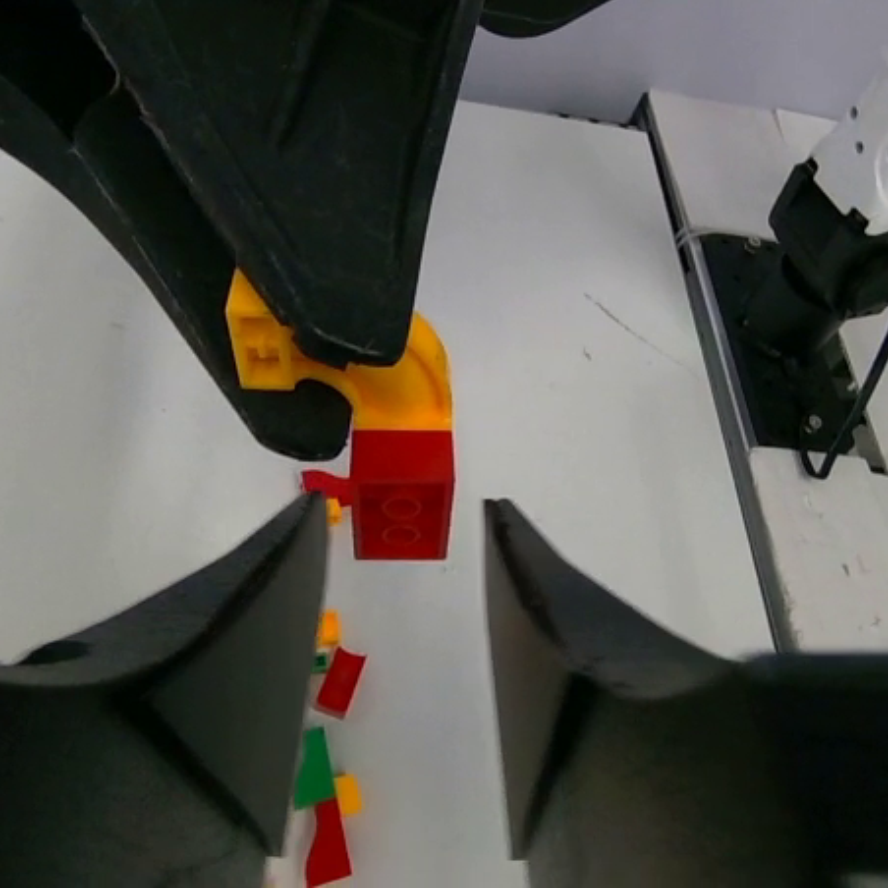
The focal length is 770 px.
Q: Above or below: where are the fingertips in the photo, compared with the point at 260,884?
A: The fingertips appear above the point at 260,884 in the photo.
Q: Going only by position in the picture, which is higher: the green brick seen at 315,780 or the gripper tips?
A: In the picture, the gripper tips appear higher than the green brick seen at 315,780.
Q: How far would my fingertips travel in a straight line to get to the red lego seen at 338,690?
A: The red lego seen at 338,690 is 252 millimetres away.
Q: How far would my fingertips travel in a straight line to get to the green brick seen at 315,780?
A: The green brick seen at 315,780 is 248 millimetres away.
